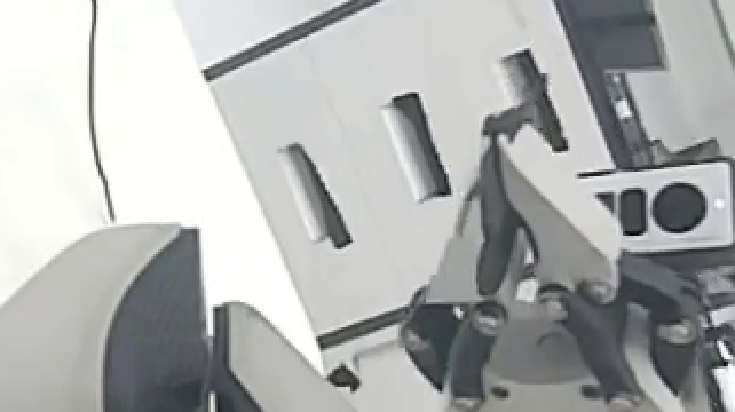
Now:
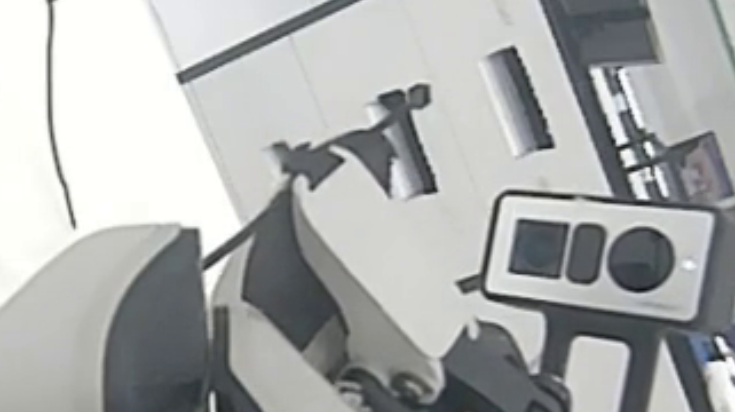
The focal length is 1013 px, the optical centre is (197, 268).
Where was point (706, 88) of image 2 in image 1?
[709, 95]
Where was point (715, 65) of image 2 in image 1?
[718, 72]
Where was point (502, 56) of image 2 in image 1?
[517, 59]
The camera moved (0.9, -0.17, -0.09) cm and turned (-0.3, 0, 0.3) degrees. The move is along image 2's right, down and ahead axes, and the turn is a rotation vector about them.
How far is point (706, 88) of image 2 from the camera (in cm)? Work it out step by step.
Same point in image 1: (709, 95)
Lens distortion: small
Without the rotation = (709, 95) rotated by (0.3, 0, -0.3) degrees = (709, 87)
Parallax in x = 709 - 706 = 3 px, too small to triangulate
Estimated depth ≈ 409.6 cm
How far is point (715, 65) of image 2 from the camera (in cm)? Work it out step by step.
Same point in image 1: (718, 72)
Lens distortion: small
Without the rotation = (718, 72) rotated by (0.3, 0, -0.3) degrees = (717, 64)
Parallax in x = 717 - 715 = 2 px, too small to triangulate
Estimated depth ≈ 406.7 cm
